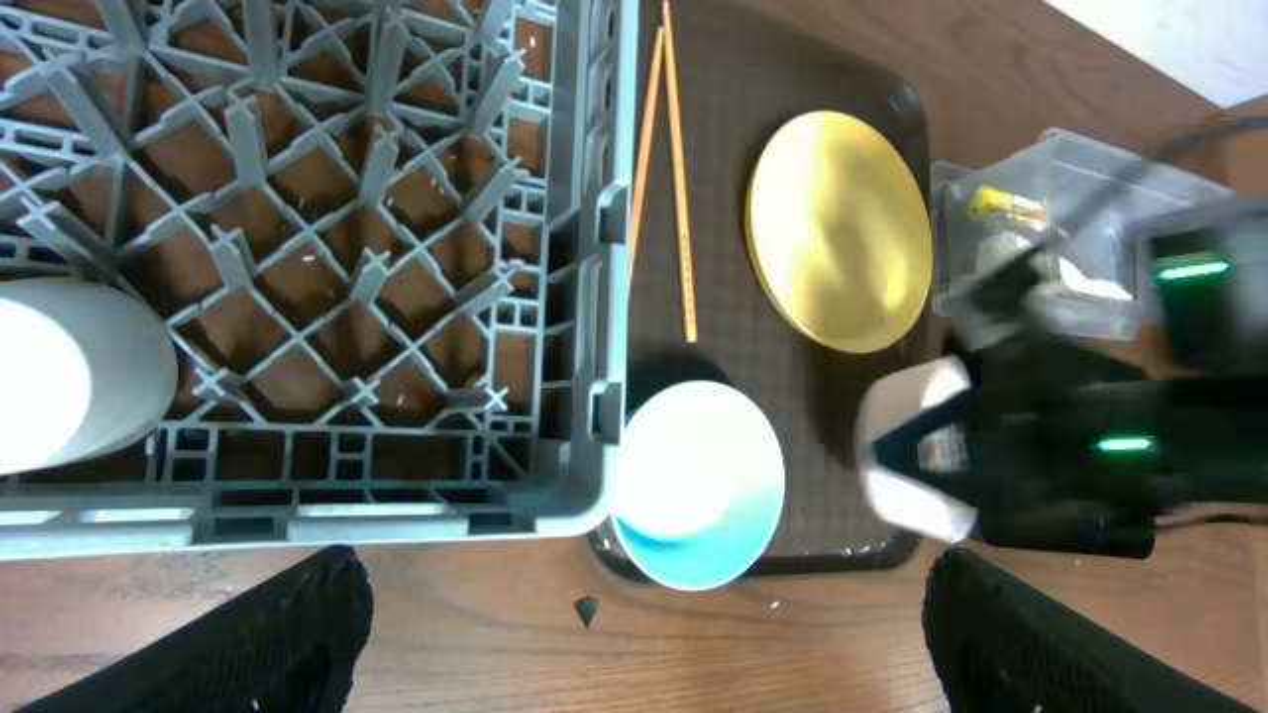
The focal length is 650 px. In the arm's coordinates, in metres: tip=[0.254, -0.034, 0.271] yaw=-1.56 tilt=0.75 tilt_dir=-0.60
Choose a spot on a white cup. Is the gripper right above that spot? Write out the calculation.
White cup: pixel (72, 377)
Where the gripper would land: (388, 483)
Error right in the image ≈ -0.110 m
Error up in the image ≈ 0.040 m
Image right, in the arm's axes = (cos(yaw), sin(yaw)) = (cos(-1.56), sin(-1.56)) = (0.011, -1.000)
Image up, in the arm's axes = (-sin(yaw), cos(yaw)) = (1.000, 0.011)
Move = error right × image right + error up × image up = -0.110 × (0.011, -1.000) + 0.040 × (1.000, 0.011) = (0.039, 0.110) m
Goal = tip + move = (0.254, -0.034) + (0.039, 0.110) = (0.293, 0.076) m
Length of the move = √(0.039² + 0.110²) = 0.117 m
Lined up (within 0.02 m)? 0.117 ≥ 0.02, so no
